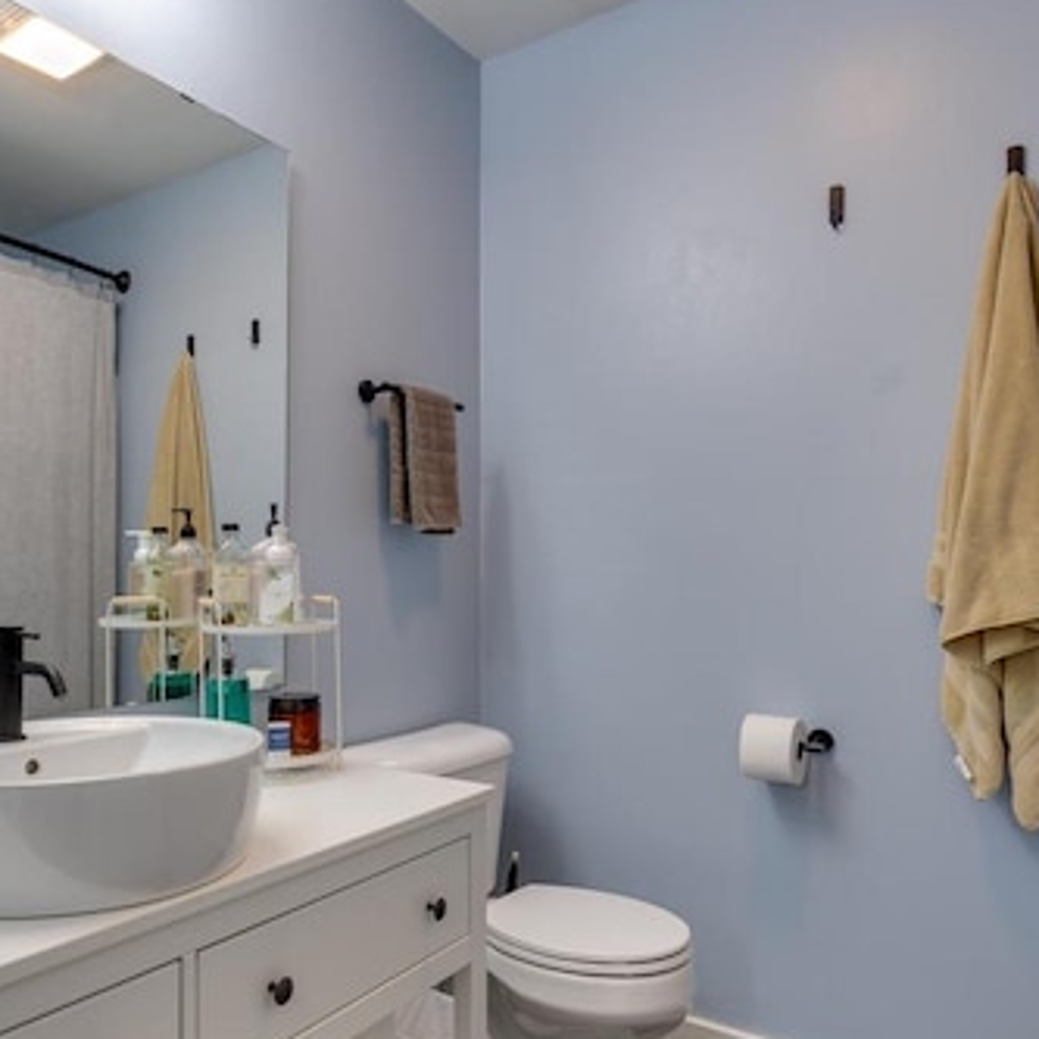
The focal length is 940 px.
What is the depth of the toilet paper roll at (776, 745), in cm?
197.7
